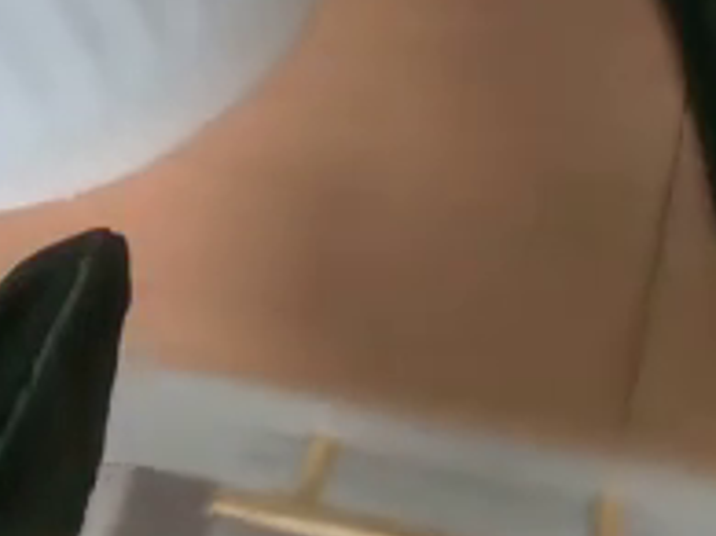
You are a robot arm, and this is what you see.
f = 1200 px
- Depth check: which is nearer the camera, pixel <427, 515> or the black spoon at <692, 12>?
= black spoon at <692, 12>
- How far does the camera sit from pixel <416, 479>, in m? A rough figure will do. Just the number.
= 0.39
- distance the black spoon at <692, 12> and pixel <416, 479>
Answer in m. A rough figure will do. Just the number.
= 0.18
